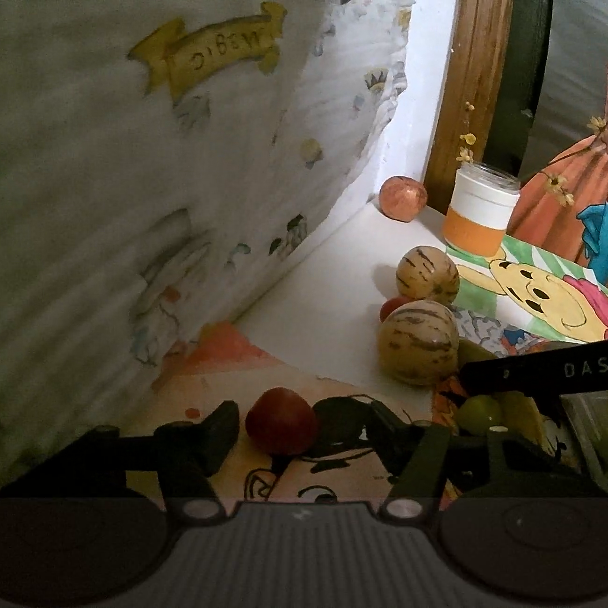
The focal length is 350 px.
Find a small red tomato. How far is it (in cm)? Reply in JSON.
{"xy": [282, 427], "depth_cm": 14.6}
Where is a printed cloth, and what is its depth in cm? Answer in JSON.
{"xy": [112, 187], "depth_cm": 7.1}
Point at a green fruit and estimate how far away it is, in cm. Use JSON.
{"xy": [480, 412], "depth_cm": 16.8}
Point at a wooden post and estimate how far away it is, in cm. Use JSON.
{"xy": [468, 94], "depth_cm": 35.6}
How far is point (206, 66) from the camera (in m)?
0.077
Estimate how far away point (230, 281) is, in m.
0.163
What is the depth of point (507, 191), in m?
0.326
